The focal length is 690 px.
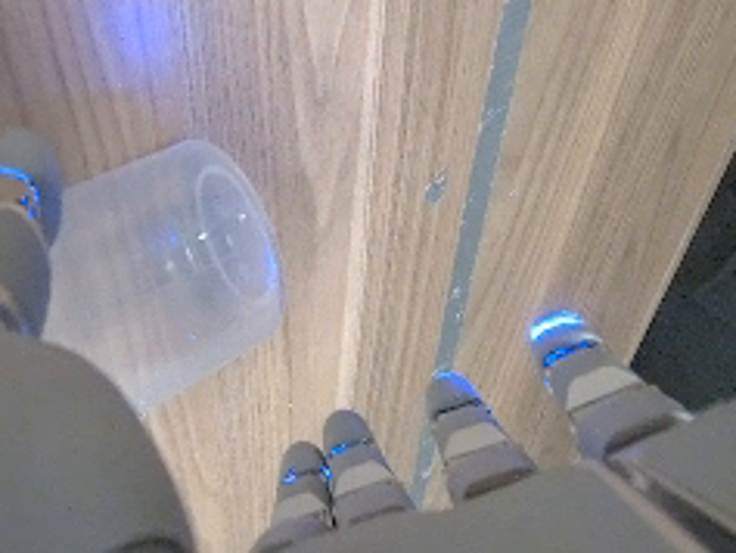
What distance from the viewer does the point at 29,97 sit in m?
0.195

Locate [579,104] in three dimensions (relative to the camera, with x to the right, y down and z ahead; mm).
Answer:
(102, -80, 400)

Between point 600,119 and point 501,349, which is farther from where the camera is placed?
point 501,349

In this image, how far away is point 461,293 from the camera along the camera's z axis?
0.428m

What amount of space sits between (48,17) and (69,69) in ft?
0.052

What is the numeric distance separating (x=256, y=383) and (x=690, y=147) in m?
0.330

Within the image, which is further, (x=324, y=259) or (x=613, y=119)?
(x=613, y=119)

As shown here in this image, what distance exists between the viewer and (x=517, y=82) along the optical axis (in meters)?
0.355

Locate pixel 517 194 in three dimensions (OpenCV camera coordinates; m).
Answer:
(0.075, -0.039, 0.408)

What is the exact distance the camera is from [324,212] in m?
0.311

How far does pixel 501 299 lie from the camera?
1.526ft

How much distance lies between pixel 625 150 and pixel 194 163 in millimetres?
310

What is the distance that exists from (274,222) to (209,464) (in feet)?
0.445

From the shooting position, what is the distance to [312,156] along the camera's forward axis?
0.945 feet

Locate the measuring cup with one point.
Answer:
(169, 278)

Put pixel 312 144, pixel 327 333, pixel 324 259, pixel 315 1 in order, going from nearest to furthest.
pixel 315 1, pixel 312 144, pixel 324 259, pixel 327 333

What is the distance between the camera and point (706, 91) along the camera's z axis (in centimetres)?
48.6

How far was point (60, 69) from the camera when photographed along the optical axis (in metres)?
0.197
